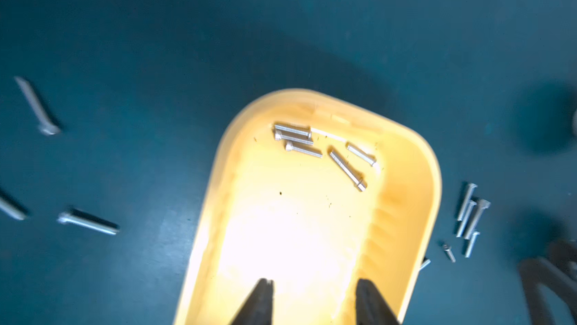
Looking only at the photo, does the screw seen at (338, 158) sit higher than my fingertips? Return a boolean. True
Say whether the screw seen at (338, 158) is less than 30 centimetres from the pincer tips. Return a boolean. True
